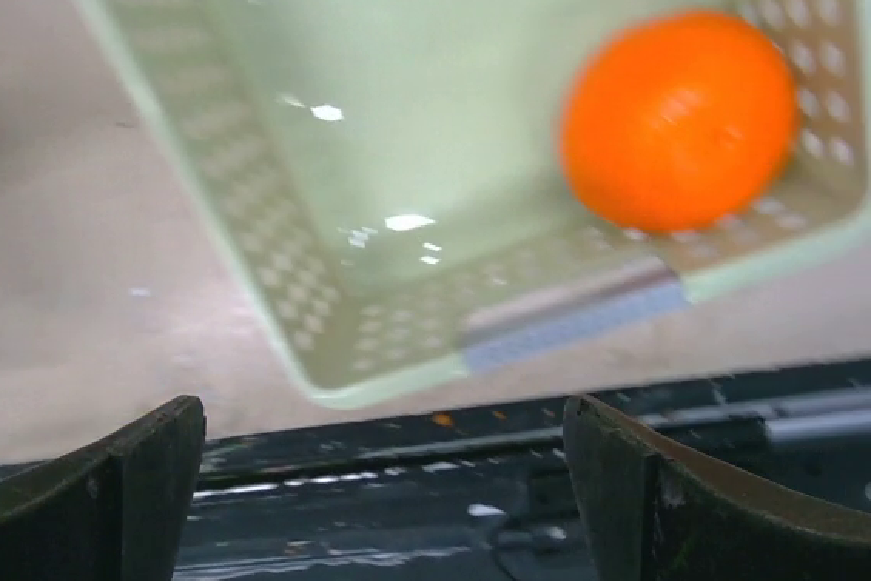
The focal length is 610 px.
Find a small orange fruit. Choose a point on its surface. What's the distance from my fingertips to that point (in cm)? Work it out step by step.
Where the fingertips would meet: pixel (383, 410), depth ≈ 15.0 cm
Small orange fruit: pixel (680, 122), depth ≈ 19.2 cm
Ahead = object depth − fingertip depth = 19.2 − 15.0 = 4.2 cm
Right of the fingertips ≈ 9.5 cm
Down from the fingertips ≈ -8.7 cm
Straight-line distance = √(ahead² + right² + down²) = √(4.2² + 9.5² + (-8.7)²) = 13.5 cm
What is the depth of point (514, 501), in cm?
35.7
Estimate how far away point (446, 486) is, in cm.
35.7
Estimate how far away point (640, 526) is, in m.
0.107
